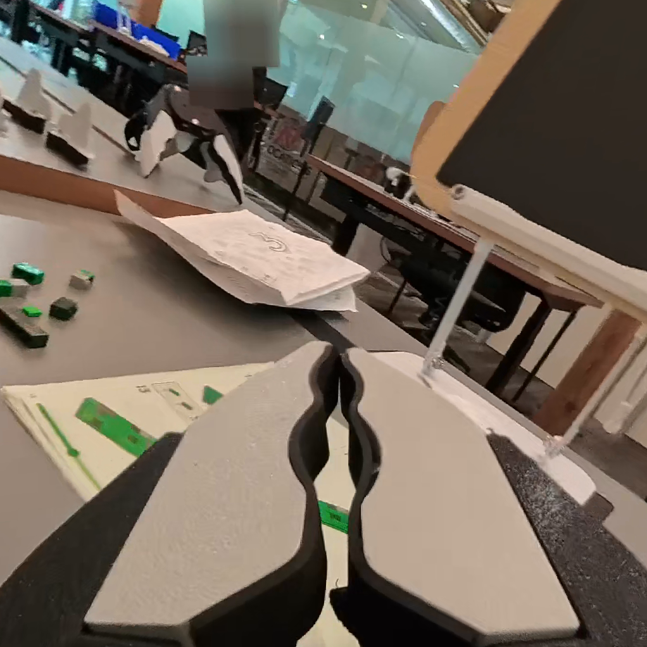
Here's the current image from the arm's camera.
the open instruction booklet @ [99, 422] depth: 0.246 m.
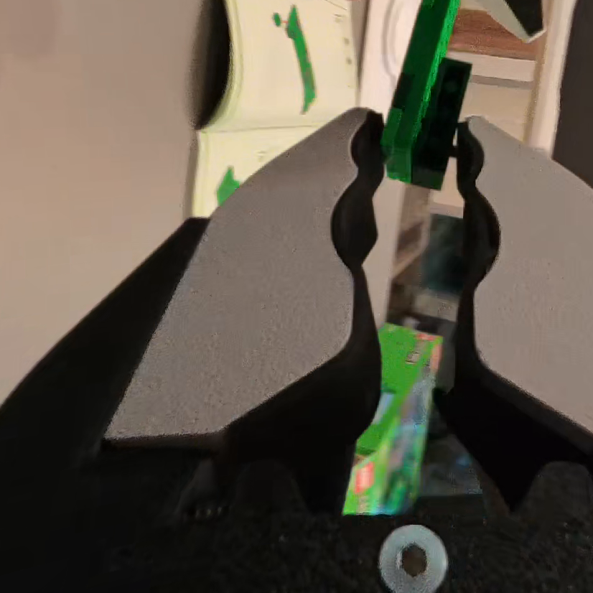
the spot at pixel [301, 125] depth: 0.391 m.
